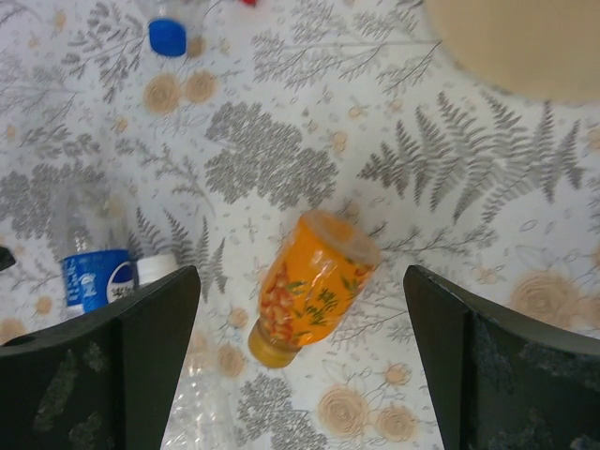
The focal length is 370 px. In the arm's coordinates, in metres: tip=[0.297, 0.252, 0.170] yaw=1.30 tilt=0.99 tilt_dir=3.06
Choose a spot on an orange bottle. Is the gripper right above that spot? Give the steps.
Orange bottle: pixel (325, 262)
Spot straight below the gripper: (336, 272)
Error right in the picture ≈ -0.008 m
Error up in the picture ≈ 0.006 m
Picture right, in the arm's axes = (cos(yaw), sin(yaw)) = (cos(1.30), sin(1.30)) = (0.267, 0.964)
Picture up, in the arm's axes = (-sin(yaw), cos(yaw)) = (-0.964, 0.267)
Move = error right × picture right + error up × picture up = -0.008 × (0.267, 0.964) + 0.006 × (-0.964, 0.267) = (-0.008, -0.006) m
Goal = tip + move = (0.297, 0.252) + (-0.008, -0.006) = (0.289, 0.246) m
Length of the move = √((-0.008)² + (-0.006)²) = 0.010 m
Lined up (within 0.02 m)? 0.010 < 0.02, so yes
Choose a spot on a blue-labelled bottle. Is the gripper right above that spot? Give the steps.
Blue-labelled bottle: pixel (88, 222)
Spot straight below the gripper: (336, 272)
Error right in the picture ≈ -0.265 m
Error up in the picture ≈ 0.049 m
Picture right, in the arm's axes = (cos(yaw), sin(yaw)) = (cos(1.30), sin(1.30)) = (0.267, 0.964)
Picture up, in the arm's axes = (-sin(yaw), cos(yaw)) = (-0.964, 0.267)
Move = error right × picture right + error up × picture up = -0.265 × (0.267, 0.964) + 0.049 × (-0.964, 0.267) = (-0.118, -0.242) m
Goal = tip + move = (0.297, 0.252) + (-0.118, -0.242) = (0.179, 0.010) m
Length of the move = √((-0.118)² + (-0.242)²) = 0.269 m
Lined up (within 0.02 m)? 0.269 ≥ 0.02, so no
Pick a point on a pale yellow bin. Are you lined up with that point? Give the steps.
Pale yellow bin: pixel (534, 49)
Spot straight below the gripper: (336, 272)
Error right in the picture ≈ 0.134 m
Error up in the picture ≈ 0.154 m
Picture right, in the arm's axes = (cos(yaw), sin(yaw)) = (cos(1.30), sin(1.30)) = (0.267, 0.964)
Picture up, in the arm's axes = (-sin(yaw), cos(yaw)) = (-0.964, 0.267)
Move = error right × picture right + error up × picture up = 0.134 × (0.267, 0.964) + 0.154 × (-0.964, 0.267) = (-0.113, 0.170) m
Goal = tip + move = (0.297, 0.252) + (-0.113, 0.170) = (0.184, 0.422) m
Length of the move = √((-0.113)² + 0.170²) = 0.204 m
Lined up (within 0.02 m)? 0.204 ≥ 0.02, so no
